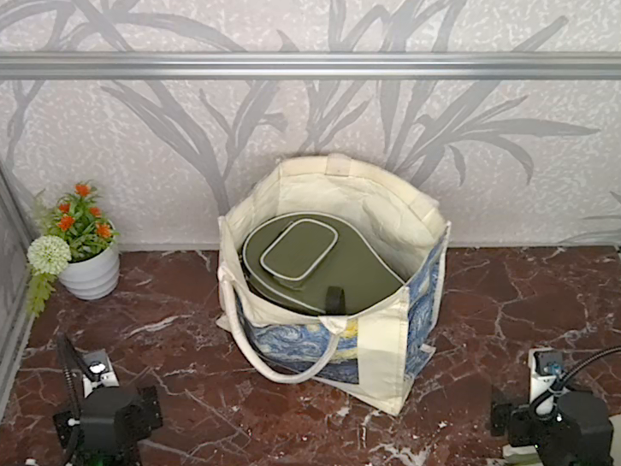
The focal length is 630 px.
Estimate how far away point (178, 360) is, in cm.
107.6
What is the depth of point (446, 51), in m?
0.972
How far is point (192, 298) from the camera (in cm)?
115.1
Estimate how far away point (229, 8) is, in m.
0.916
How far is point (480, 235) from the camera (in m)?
1.266
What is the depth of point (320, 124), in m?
1.071
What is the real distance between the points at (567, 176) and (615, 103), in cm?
15.5
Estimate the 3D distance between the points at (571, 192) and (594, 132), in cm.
13.1
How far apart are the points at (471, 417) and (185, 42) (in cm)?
73.1
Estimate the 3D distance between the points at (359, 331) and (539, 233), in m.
0.573
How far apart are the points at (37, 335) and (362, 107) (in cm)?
68.2
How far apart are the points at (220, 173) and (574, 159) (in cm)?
63.7
